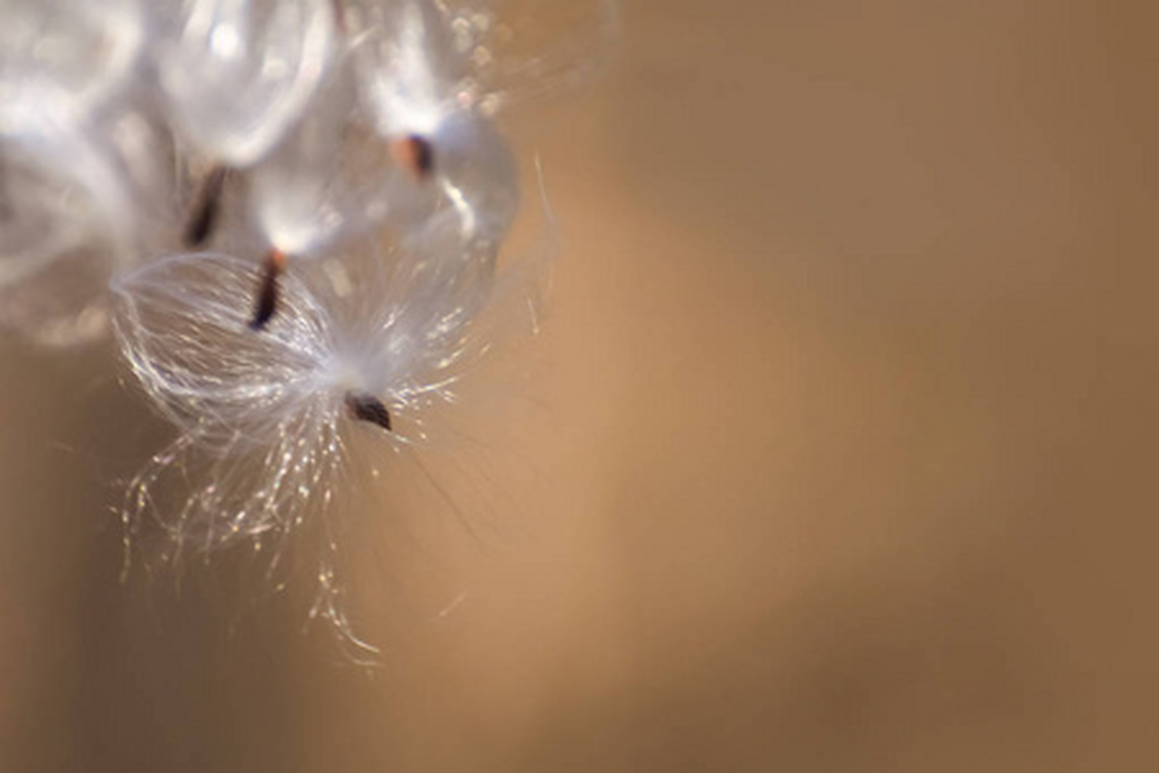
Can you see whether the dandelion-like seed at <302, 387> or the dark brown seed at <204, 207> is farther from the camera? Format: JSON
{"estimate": "dandelion-like seed"}

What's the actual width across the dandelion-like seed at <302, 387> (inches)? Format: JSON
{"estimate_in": 1.5}

